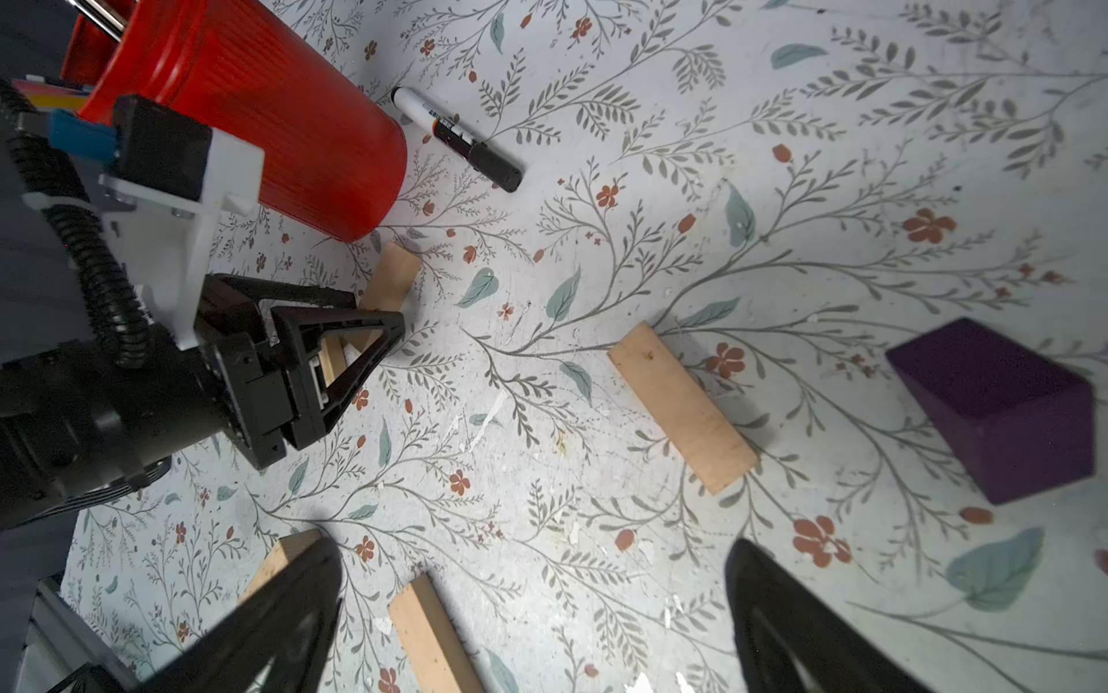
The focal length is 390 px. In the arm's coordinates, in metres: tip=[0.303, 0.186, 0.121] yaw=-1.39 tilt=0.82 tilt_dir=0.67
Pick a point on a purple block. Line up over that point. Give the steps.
Purple block: pixel (990, 402)
Going straight down, the gripper lands at: (633, 497)
Error right in the image ≈ 0.122 m
Error up in the image ≈ 0.036 m
Image right, in the arm's axes = (cos(yaw), sin(yaw)) = (cos(-1.39), sin(-1.39)) = (0.180, -0.984)
Image up, in the arm's axes = (-sin(yaw), cos(yaw)) = (0.984, 0.180)
Move = error right × image right + error up × image up = 0.122 × (0.180, -0.984) + 0.036 × (0.984, 0.180) = (0.057, -0.114) m
Goal = tip + move = (0.303, 0.186) + (0.057, -0.114) = (0.360, 0.072) m
Length of the move = √(0.057² + (-0.114)²) = 0.127 m
Already lined up (within 0.02 m)? 0.127 ≥ 0.02, so no
